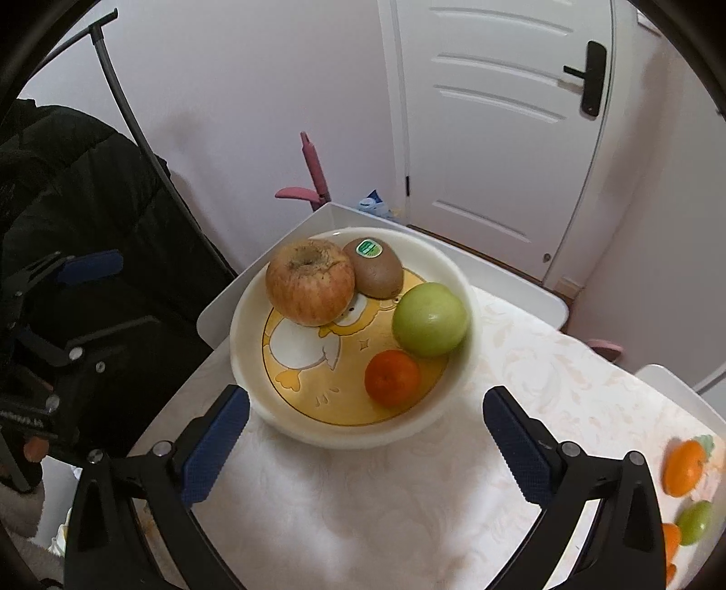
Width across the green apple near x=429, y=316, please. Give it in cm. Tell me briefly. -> Looks like 5.2 centimetres.
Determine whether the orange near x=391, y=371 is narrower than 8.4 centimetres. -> yes
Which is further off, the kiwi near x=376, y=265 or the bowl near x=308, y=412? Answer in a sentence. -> The kiwi is deeper.
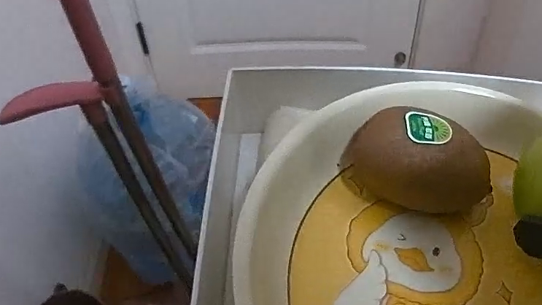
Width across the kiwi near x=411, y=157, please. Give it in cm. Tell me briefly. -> Looks like 4.3 centimetres.
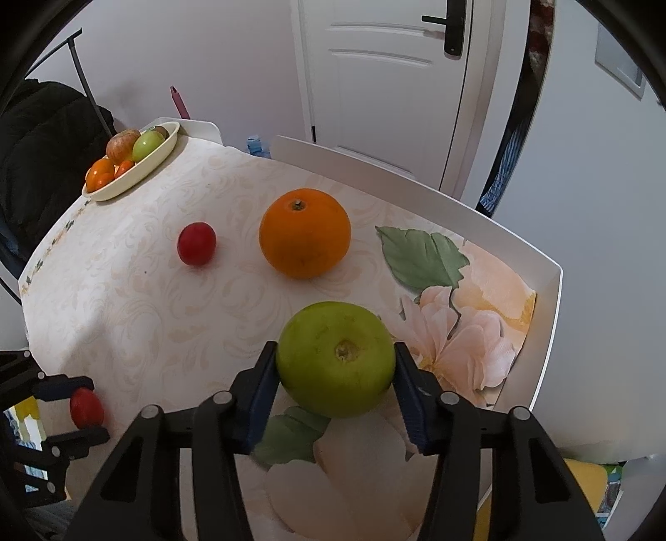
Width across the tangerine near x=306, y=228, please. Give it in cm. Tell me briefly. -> Looks like 5.5 centimetres.
